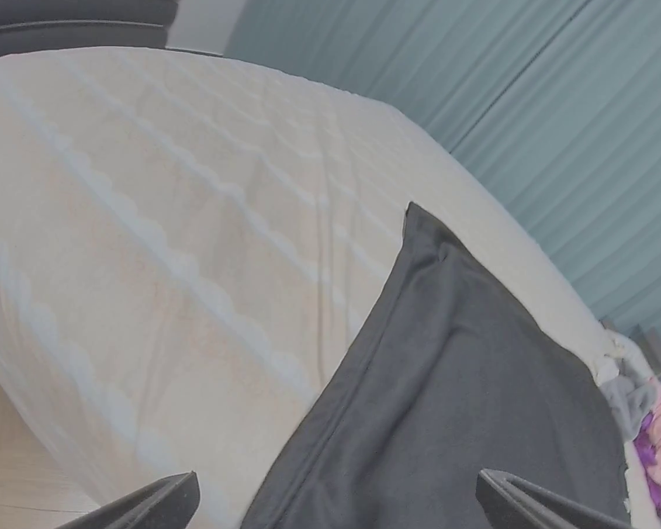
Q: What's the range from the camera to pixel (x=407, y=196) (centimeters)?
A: 47.2 cm, roughly.
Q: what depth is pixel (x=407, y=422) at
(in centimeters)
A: About 16.8 cm.
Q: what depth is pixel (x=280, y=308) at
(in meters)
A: 0.183 m.
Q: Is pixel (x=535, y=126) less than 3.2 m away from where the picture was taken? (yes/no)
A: yes
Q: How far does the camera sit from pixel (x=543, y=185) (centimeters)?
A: 138.1 cm.
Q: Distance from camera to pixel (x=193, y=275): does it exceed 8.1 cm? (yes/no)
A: yes
